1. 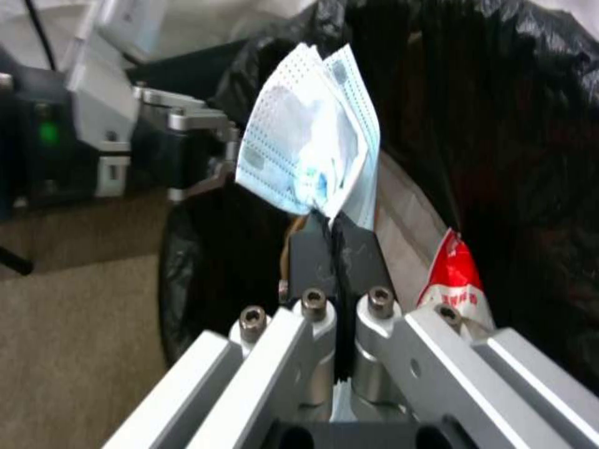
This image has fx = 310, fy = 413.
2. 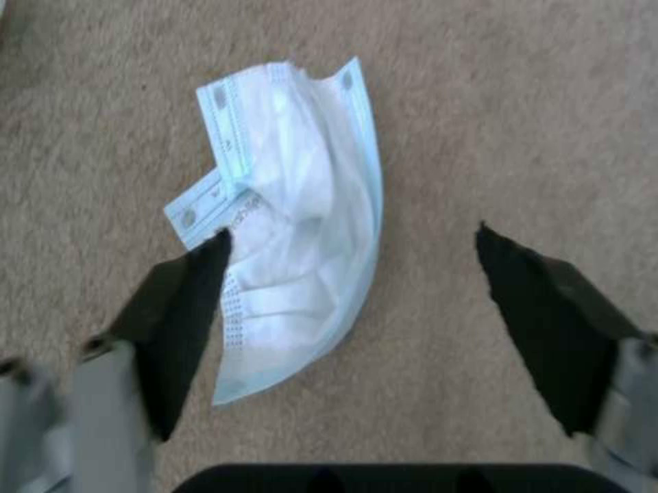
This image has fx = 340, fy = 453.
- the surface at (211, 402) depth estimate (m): 0.160
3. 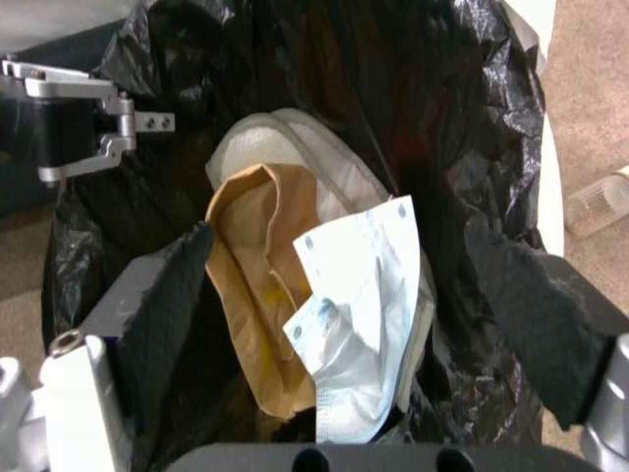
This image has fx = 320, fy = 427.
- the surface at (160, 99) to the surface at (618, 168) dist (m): 0.671
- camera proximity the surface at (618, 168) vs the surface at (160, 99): surface at (160, 99)
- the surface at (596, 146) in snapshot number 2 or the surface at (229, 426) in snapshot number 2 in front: surface at (229, 426) in snapshot number 2
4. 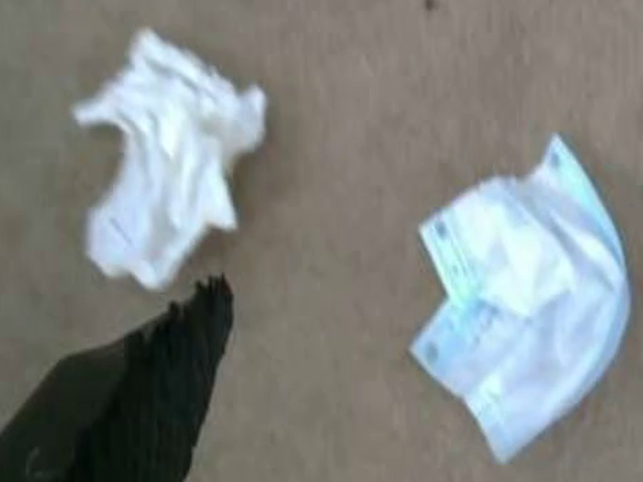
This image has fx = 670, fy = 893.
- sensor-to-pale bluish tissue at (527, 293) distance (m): 0.284
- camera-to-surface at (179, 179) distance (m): 0.335
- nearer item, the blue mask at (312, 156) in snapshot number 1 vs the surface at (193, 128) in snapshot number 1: blue mask at (312, 156) in snapshot number 1
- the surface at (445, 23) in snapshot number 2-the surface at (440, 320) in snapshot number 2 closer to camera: surface at (440, 320) in snapshot number 2
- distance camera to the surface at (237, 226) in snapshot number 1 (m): 0.265
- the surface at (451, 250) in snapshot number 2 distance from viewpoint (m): 0.189
